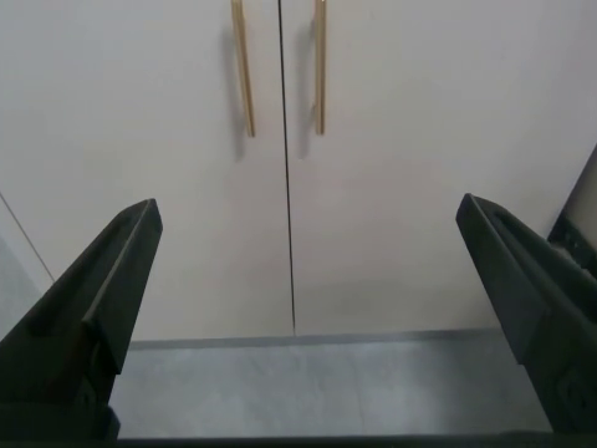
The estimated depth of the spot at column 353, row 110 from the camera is 18.8 inches.
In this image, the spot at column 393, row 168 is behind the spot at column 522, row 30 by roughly 4.2 inches.
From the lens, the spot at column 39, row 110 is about 17.9 inches away.
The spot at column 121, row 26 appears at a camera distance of 15.8 inches.
